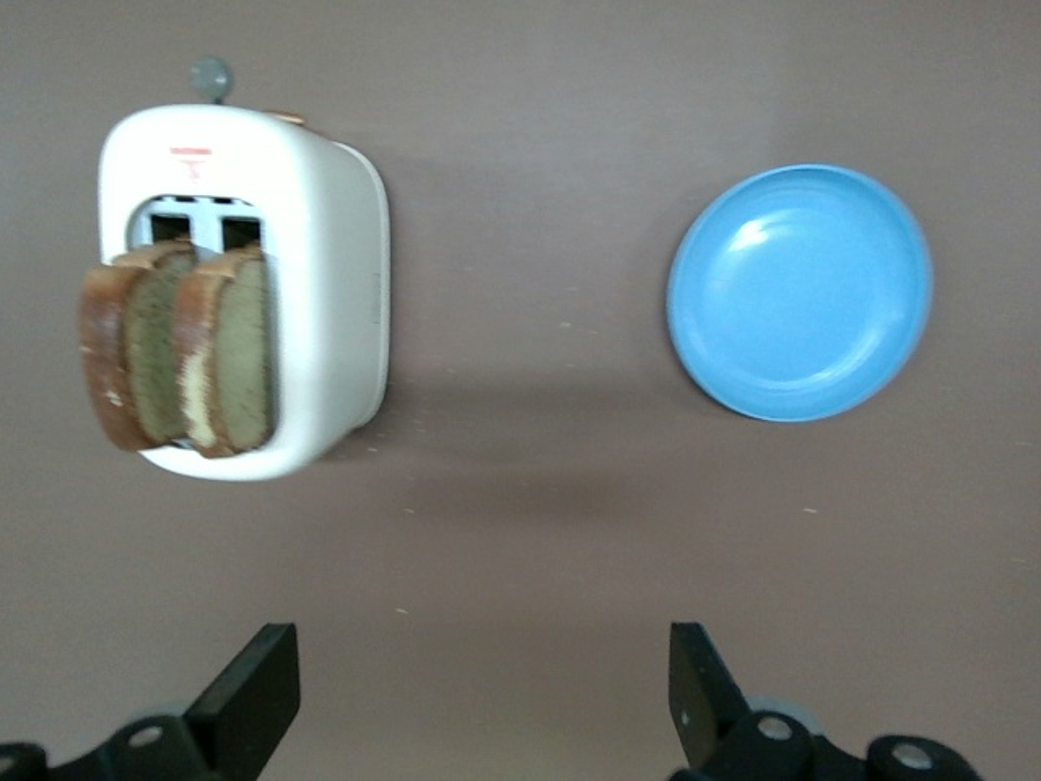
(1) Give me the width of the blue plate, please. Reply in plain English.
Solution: The width of the blue plate is 0.205 meters.
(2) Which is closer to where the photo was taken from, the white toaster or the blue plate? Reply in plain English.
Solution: Of the white toaster and the blue plate, the one in front from the camera's view is the white toaster.
